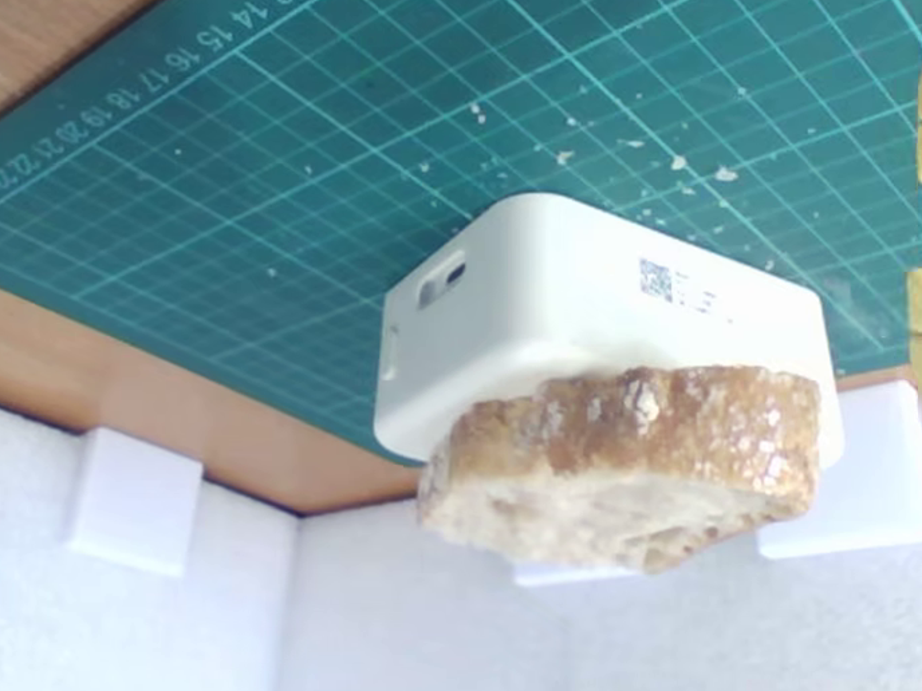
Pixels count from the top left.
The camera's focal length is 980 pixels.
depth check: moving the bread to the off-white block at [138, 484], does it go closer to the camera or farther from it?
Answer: Farther.
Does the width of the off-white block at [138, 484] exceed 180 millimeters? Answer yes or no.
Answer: No.
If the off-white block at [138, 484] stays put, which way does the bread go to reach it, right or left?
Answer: Left.
